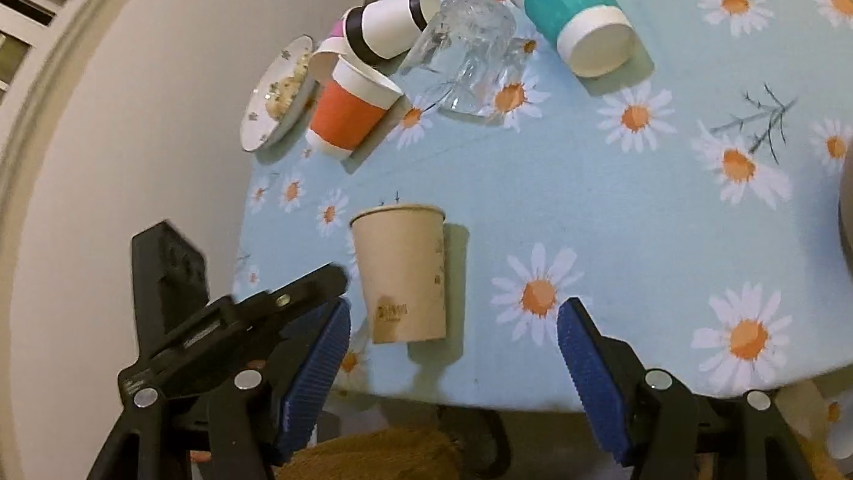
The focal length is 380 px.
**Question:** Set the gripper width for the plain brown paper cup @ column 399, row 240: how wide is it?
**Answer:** 5.7cm.

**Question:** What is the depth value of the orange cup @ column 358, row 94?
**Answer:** 33.4cm.

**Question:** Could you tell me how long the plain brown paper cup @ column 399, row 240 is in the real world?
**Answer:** 8.8cm.

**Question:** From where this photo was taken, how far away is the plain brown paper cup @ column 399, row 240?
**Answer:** 23.9cm.

